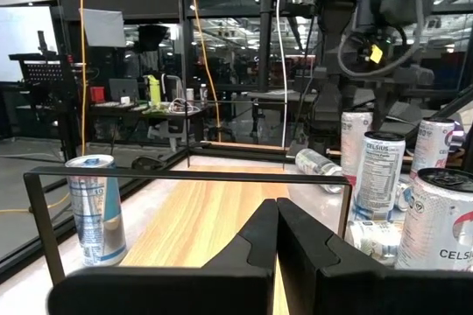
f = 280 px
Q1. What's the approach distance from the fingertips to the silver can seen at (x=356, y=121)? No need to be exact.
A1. The approach-axis offset between the TCP and the silver can seen at (x=356, y=121) is 35 centimetres.

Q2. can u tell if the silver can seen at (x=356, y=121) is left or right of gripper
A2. To center on the silver can seen at (x=356, y=121), the arm must translate right.

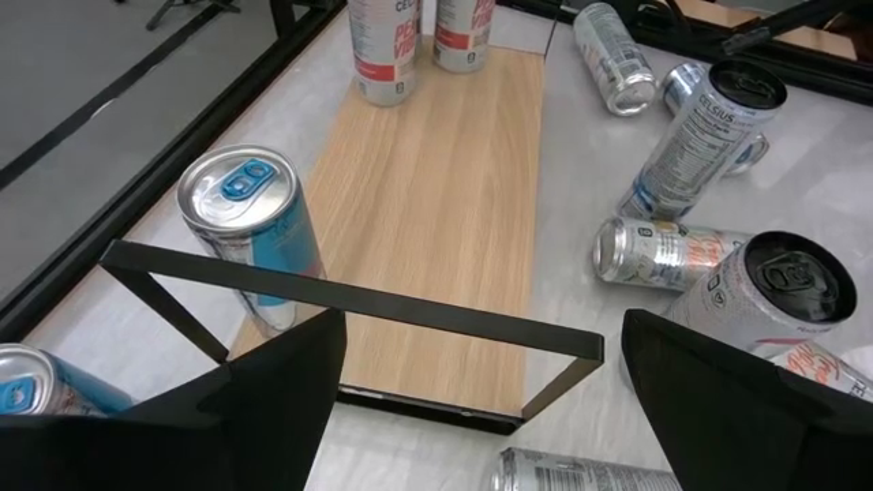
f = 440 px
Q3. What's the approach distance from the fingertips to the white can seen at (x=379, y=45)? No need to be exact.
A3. The approach-axis offset between the TCP and the white can seen at (x=379, y=45) is 32 centimetres.

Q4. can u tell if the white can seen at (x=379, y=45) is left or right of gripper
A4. To center on the white can seen at (x=379, y=45), the arm must translate left.

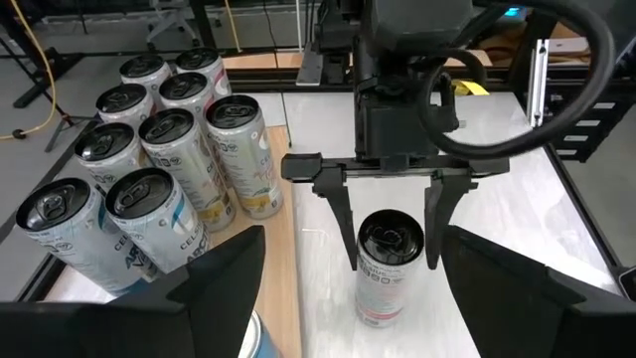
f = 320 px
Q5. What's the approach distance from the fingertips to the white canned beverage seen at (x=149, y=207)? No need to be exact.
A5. The approach-axis offset between the TCP and the white canned beverage seen at (x=149, y=207) is 13 centimetres.

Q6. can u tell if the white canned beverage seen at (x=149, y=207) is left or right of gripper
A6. To center on the white canned beverage seen at (x=149, y=207), the arm must translate left.

